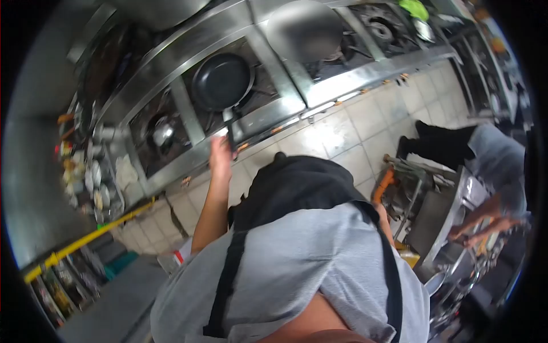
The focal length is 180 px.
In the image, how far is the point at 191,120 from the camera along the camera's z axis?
575 millimetres

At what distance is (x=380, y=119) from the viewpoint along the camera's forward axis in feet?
3.859

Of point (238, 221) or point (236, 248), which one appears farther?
point (238, 221)

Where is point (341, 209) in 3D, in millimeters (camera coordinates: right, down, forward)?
(118, 65, 269)

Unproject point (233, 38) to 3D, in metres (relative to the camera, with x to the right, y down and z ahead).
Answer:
(-0.140, -0.497, 0.515)

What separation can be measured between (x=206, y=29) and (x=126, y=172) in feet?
2.334

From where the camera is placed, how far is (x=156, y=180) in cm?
64.4

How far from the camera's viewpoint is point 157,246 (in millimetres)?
1550

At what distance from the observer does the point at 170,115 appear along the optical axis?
637mm

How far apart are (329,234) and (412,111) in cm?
160.8

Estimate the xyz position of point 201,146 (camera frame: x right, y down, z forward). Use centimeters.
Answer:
(-24.8, -8.8, 59.8)

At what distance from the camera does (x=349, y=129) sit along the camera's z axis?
1228mm

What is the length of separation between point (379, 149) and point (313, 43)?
1.067 m

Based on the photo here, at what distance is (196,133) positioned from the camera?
23.04 inches

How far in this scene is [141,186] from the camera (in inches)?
25.08

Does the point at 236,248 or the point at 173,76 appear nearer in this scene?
the point at 236,248

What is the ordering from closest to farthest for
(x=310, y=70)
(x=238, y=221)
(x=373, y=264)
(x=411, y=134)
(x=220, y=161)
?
(x=373, y=264) < (x=238, y=221) < (x=220, y=161) < (x=310, y=70) < (x=411, y=134)

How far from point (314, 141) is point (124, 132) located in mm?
1212

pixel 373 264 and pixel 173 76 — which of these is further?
pixel 173 76

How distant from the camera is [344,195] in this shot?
251 mm

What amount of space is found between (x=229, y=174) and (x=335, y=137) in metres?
1.004

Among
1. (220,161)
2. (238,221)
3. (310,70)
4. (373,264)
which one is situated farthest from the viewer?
(310,70)

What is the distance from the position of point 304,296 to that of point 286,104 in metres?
0.561
